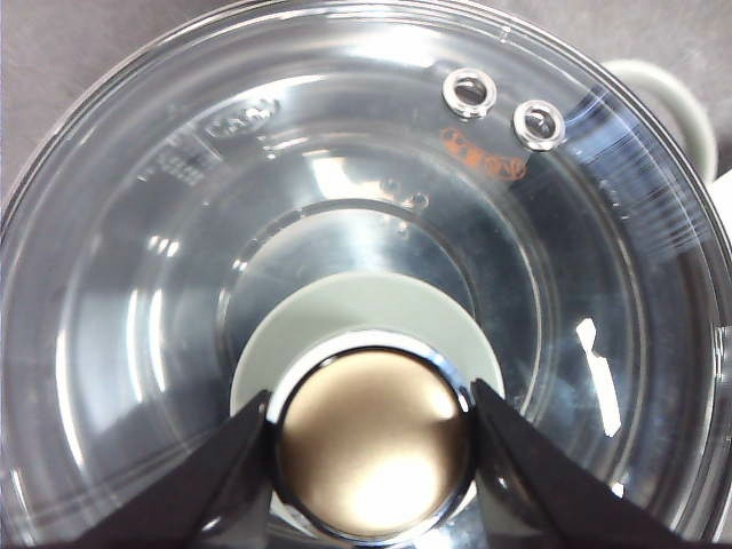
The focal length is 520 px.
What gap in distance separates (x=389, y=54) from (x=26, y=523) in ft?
0.62

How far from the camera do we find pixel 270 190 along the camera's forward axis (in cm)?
24.9

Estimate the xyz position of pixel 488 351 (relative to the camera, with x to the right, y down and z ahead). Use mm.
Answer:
(29, 21, 142)

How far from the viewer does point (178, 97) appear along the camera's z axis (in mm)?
169

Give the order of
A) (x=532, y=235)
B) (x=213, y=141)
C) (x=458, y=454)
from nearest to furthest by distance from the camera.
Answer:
1. (x=458, y=454)
2. (x=213, y=141)
3. (x=532, y=235)

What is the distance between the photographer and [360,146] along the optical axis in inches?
9.41

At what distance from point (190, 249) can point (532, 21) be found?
0.794 ft

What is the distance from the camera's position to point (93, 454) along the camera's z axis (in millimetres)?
186

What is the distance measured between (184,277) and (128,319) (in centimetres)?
3.4

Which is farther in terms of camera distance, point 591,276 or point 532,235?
point 532,235

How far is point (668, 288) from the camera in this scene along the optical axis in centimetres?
18.8

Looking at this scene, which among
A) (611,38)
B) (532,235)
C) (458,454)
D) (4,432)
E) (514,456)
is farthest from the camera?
(611,38)

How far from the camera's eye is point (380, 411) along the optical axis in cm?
10.5

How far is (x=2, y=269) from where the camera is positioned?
0.16 metres

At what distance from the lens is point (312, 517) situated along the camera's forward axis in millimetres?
73

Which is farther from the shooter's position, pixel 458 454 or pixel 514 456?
pixel 458 454

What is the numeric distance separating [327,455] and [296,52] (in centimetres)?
13.2

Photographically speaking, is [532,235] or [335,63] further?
[532,235]

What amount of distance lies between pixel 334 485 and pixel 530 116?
14.3cm

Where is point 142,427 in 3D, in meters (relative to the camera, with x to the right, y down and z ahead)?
(-0.099, 0.064, 0.216)

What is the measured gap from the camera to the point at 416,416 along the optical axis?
108 millimetres

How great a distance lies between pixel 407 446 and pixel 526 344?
19.2 cm

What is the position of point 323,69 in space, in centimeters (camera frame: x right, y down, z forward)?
(-2.0, -7.0, 17.8)
